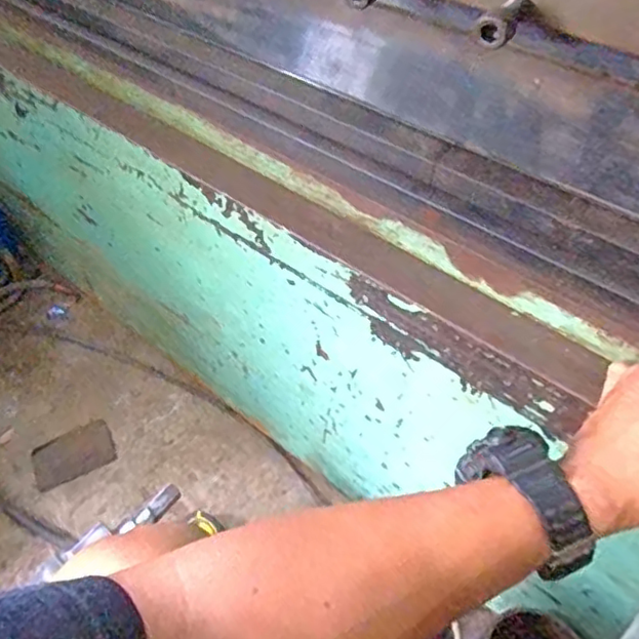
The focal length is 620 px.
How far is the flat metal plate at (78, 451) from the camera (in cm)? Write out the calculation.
Endpoints: (33, 473), (112, 436)
Real size: about 13.4 cm
Size in the image = sqrt((112 - 33)^2 + (473 - 436)^2) = 87 px
Distance from the camera = focal length * real size / size in the image = 620 * 13.4 / 87 = 95.5 cm
